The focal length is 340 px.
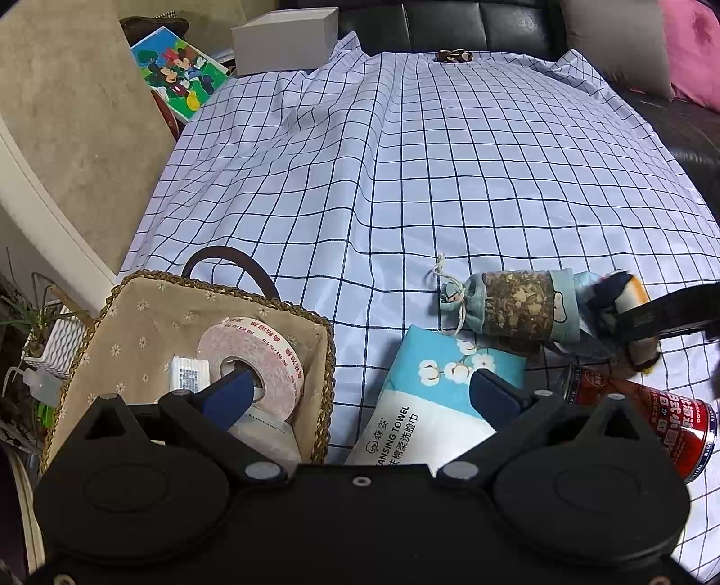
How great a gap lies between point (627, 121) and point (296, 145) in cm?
69.9

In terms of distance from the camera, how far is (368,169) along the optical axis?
39.3cm

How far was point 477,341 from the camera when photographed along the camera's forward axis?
286mm

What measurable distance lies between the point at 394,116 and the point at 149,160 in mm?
469

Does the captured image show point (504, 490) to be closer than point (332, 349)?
Yes

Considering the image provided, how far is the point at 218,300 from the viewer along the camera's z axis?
23.4 centimetres

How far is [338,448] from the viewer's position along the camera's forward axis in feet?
0.844

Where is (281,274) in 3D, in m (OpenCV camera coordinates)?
(-0.079, -0.019, 0.322)

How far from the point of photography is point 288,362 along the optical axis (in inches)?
8.92

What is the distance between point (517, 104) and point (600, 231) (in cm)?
30.9

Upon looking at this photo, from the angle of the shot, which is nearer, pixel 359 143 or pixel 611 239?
pixel 611 239

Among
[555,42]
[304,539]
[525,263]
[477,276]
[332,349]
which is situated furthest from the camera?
[555,42]

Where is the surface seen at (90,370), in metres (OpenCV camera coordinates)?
(-0.201, 0.057, 0.183)

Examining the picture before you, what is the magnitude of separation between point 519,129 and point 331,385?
0.460m

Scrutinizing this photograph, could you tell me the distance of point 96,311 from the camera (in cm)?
41.8

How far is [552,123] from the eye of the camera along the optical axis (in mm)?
434

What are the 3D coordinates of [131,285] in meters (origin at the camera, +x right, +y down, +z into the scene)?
(-0.183, -0.006, 0.221)

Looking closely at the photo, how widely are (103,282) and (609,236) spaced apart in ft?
2.331

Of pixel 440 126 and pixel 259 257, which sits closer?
pixel 259 257

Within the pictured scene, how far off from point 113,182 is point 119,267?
0.150m

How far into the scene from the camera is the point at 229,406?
11.0cm

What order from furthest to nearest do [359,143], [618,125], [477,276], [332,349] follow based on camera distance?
1. [618,125]
2. [359,143]
3. [477,276]
4. [332,349]

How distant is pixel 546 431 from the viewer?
7.3 cm
